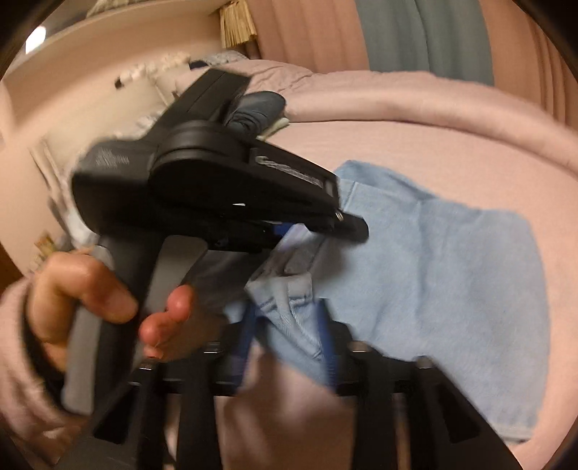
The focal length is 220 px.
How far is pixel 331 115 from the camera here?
0.55 meters

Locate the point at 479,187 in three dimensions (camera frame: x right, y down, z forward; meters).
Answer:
(0.238, -0.075, 0.206)

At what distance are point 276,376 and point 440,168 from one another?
32.0 centimetres

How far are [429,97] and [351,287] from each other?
1.801ft

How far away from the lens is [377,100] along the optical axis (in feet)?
1.52

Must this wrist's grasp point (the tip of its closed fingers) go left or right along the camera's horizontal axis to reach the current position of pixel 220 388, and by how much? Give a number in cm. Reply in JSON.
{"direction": "left", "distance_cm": 2.6}

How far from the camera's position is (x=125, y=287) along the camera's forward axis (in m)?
0.08

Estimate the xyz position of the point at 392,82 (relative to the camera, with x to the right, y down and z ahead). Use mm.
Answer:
(399, -641, 655)

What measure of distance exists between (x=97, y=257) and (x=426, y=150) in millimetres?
424

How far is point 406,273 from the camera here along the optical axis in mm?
143

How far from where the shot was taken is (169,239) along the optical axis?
0.332ft

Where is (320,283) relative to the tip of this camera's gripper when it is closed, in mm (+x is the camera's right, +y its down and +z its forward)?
(19, -12, 22)

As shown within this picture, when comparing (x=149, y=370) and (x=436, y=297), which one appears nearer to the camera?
(x=149, y=370)

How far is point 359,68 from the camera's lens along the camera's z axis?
3.095 ft

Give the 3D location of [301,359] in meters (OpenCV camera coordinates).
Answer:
(0.006, 0.065, 0.122)

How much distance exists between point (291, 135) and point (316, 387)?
0.53 metres

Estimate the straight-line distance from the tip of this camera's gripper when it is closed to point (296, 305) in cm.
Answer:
0.8

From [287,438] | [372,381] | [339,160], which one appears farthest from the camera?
[339,160]

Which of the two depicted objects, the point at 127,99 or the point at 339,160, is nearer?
the point at 339,160

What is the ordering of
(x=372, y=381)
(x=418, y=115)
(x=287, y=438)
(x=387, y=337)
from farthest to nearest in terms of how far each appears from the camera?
(x=418, y=115) → (x=387, y=337) → (x=287, y=438) → (x=372, y=381)

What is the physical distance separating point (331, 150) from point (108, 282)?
15.06 inches

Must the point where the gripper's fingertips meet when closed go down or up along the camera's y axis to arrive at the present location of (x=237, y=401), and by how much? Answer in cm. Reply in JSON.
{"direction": "down", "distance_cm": 5.5}

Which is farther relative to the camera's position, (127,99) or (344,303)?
(127,99)

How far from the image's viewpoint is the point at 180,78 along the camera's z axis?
29.27 inches

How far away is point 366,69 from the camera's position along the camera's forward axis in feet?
3.02

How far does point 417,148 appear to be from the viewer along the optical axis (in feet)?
1.05

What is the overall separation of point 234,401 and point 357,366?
84 mm
